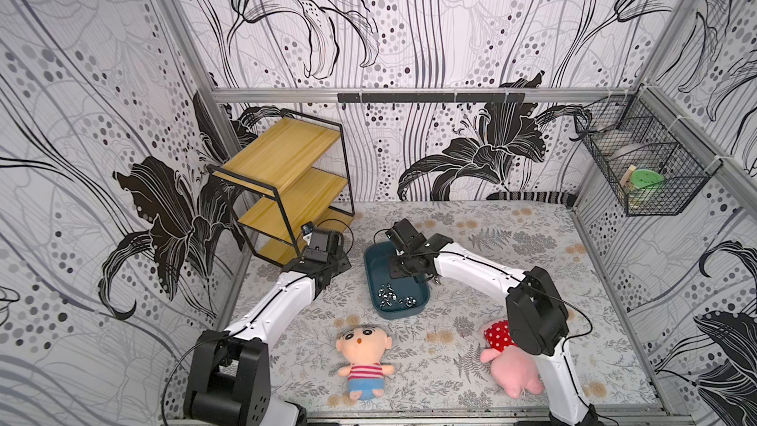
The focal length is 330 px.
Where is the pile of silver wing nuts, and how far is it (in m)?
(387, 297), 0.979 m
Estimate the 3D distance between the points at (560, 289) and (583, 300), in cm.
6.7
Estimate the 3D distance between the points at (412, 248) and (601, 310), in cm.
62.1
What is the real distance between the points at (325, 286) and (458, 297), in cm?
46.9
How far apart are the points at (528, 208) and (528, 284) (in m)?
0.704
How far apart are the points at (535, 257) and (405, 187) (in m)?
0.511
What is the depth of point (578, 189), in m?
1.225
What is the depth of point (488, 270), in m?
0.603
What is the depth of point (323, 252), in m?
0.684
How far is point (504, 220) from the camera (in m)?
1.184
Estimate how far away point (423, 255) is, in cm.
69.2
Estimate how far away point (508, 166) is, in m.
1.167
